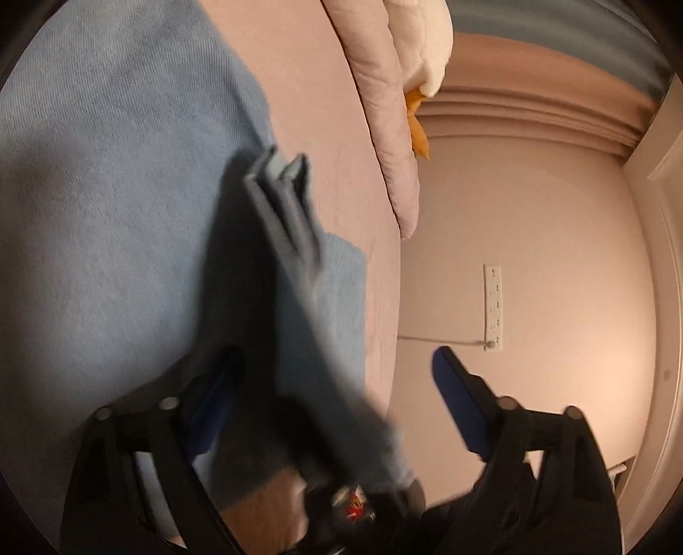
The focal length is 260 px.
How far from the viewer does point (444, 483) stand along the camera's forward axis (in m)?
0.892

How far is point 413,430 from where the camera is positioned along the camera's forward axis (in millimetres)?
1035

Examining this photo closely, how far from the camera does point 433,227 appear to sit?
4.139 feet

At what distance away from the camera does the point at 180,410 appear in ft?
0.203

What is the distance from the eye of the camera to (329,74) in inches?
10.46

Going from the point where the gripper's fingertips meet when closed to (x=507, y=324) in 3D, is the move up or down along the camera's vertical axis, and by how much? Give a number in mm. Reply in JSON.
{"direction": "down", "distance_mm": 175}

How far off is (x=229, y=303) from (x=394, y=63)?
49.4 centimetres

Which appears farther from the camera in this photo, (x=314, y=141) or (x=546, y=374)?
(x=546, y=374)

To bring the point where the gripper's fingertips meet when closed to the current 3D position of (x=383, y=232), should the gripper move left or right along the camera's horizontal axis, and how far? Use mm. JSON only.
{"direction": "right", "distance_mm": 99}

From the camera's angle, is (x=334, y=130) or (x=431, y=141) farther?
(x=431, y=141)

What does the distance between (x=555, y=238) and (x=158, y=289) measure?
5.040 ft

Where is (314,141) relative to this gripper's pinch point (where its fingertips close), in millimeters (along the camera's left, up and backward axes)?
(28, 176, -112)

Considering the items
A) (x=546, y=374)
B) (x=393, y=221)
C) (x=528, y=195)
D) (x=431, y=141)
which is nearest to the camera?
(x=393, y=221)

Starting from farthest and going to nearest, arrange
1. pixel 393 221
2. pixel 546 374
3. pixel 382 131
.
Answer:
pixel 546 374 > pixel 393 221 > pixel 382 131

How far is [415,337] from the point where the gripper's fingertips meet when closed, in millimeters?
1109

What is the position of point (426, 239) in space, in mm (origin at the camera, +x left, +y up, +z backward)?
(-422, 199, -1259)

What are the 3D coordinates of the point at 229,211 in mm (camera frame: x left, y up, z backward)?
(59, 36, -127)

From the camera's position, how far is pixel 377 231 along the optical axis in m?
0.528

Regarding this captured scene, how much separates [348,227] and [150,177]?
285mm

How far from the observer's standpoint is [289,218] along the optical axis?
0.368 feet

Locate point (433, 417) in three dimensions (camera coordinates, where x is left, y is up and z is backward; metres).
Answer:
(-0.414, -0.624, -1.025)

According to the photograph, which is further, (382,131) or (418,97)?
(418,97)

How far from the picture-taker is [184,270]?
0.103 m

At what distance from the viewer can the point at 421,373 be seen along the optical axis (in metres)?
1.103

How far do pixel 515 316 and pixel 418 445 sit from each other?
2.467ft

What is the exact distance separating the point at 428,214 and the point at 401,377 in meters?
0.823

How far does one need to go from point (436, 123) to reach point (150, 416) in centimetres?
171.7
